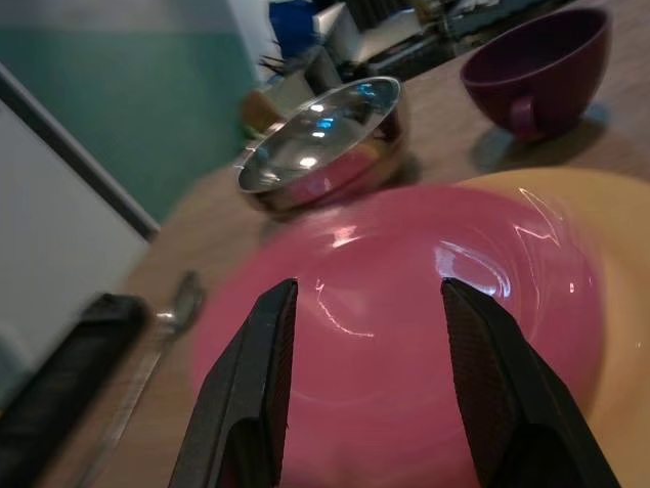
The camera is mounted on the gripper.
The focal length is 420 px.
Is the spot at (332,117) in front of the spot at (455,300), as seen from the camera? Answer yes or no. No.
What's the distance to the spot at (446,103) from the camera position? Approx. 17.9 in.
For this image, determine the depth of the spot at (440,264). Approx. 8.7 in.
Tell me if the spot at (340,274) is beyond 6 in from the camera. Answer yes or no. Yes.
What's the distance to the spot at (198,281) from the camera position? Approx. 17.3 in.
